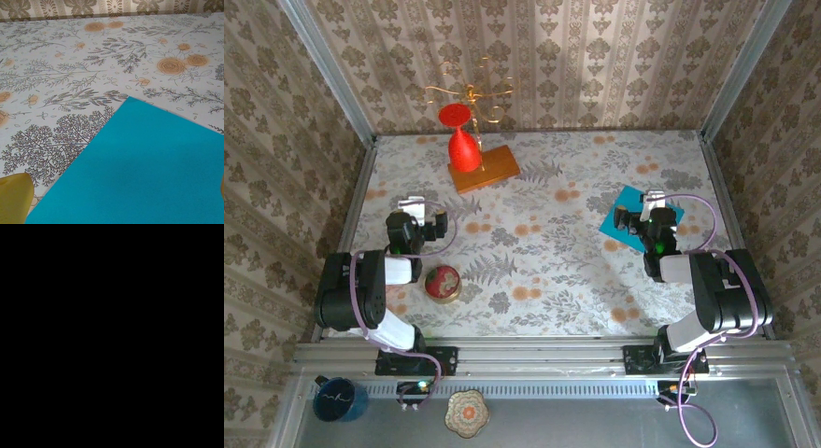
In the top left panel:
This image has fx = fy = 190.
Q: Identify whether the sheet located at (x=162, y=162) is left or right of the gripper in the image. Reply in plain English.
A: Right, no doubt.
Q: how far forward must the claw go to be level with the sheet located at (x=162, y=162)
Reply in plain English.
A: 0.070 meters along the approach axis.
